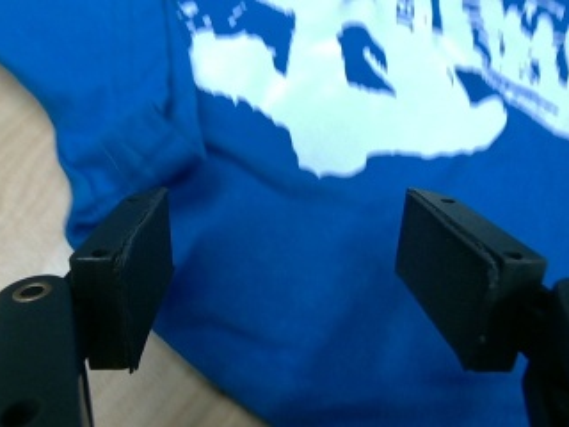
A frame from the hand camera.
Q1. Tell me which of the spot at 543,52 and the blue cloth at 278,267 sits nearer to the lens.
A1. The blue cloth at 278,267

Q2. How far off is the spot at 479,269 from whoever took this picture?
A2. 7.2 cm

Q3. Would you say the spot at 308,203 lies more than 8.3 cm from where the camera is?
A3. Yes

